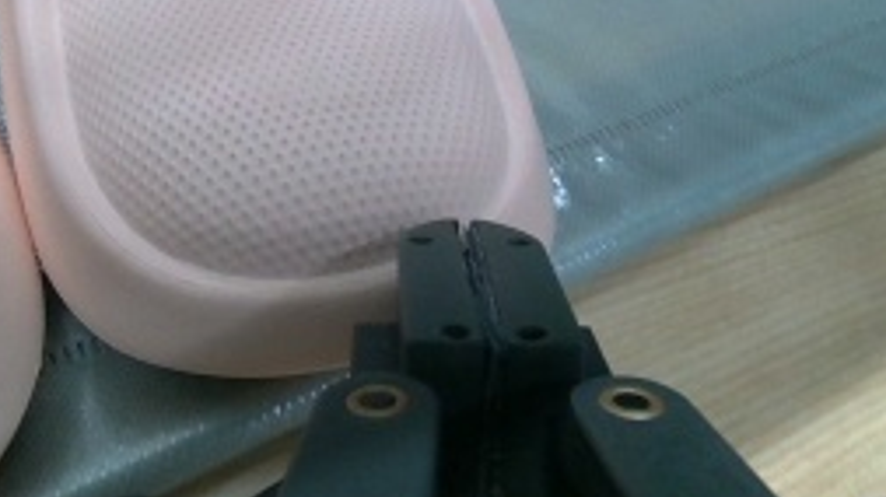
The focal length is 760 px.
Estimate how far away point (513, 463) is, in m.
0.083
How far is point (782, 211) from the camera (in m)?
0.167
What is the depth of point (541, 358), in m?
0.080
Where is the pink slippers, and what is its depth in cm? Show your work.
Location: (250, 103)
Endpoints: (13, 130), (534, 120)
Apparent size = √((534 − 13)² + (130 − 120)²) = 521 px
True size ≈ 8.3 cm
Distance from the camera = focal length × true size / apparent size = 760 × 8.3 / 521 = 12.1 cm
